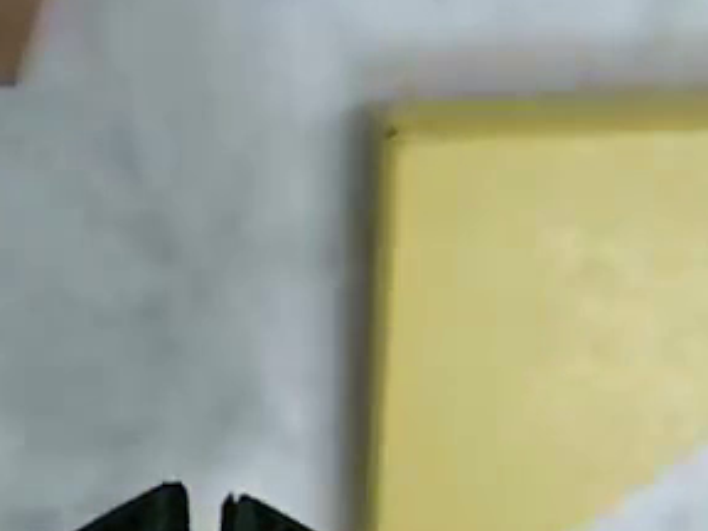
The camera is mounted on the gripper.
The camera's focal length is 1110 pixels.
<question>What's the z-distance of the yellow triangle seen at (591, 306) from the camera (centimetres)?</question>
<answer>11.9 cm.</answer>
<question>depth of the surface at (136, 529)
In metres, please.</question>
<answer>0.115 m.</answer>
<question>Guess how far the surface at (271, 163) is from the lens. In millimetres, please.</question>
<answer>110 mm.</answer>
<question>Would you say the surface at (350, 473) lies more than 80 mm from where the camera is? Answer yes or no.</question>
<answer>Yes.</answer>
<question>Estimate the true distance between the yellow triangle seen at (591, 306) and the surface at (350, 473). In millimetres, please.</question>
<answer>33 mm.</answer>
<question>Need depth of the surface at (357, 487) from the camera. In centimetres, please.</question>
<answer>12.8 cm.</answer>
